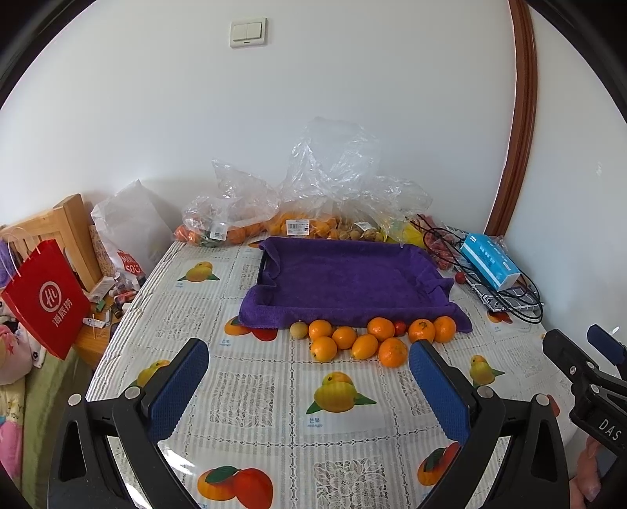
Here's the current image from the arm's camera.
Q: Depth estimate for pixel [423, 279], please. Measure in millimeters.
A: 433
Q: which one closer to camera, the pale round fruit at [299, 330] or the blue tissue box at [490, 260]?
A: pale round fruit
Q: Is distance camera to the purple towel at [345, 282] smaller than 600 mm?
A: yes
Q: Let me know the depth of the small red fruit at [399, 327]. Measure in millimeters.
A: 343
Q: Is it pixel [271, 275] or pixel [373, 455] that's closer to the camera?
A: pixel [373, 455]
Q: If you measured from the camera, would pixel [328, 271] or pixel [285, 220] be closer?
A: pixel [328, 271]
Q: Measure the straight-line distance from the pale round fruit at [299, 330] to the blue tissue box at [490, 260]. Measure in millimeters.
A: 457
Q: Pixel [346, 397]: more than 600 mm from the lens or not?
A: no
